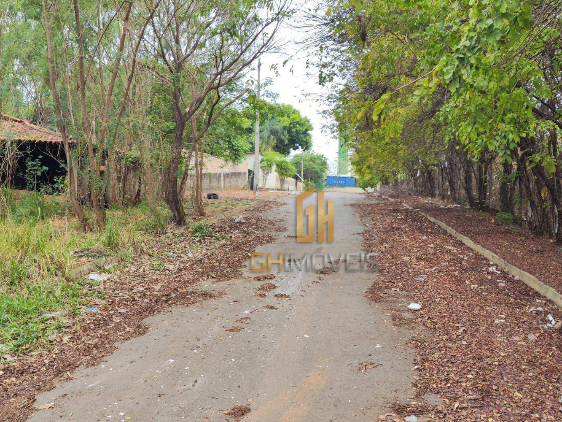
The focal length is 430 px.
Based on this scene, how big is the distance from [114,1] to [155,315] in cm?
653

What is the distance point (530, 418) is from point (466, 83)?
2691 millimetres

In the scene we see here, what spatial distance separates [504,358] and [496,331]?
28.3 inches

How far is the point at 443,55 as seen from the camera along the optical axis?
13.9 ft

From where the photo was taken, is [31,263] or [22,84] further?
[22,84]

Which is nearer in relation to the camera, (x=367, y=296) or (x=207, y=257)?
(x=367, y=296)

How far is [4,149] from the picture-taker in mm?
9292

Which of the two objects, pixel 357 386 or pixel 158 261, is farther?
pixel 158 261

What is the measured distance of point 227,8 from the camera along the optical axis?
10204 mm

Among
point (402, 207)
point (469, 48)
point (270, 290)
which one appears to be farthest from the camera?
point (402, 207)

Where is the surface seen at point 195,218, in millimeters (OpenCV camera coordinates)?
(-2570, 224, 12966)

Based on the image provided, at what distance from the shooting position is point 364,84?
374 inches

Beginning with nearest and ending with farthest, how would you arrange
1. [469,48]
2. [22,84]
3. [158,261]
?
[469,48] → [158,261] → [22,84]

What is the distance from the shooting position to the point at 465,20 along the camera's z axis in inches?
180

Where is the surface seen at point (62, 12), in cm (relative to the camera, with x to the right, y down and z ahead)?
(-454, -413, 899)

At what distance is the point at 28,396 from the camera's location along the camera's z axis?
11.8 ft

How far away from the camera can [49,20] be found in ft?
28.4

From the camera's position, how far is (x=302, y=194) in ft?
54.6

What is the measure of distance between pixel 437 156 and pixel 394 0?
12926mm

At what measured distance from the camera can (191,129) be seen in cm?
1302

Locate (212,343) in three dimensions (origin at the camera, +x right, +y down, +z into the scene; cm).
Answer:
(-72, 139, 451)

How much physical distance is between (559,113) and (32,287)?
7858 millimetres

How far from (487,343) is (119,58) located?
303 inches
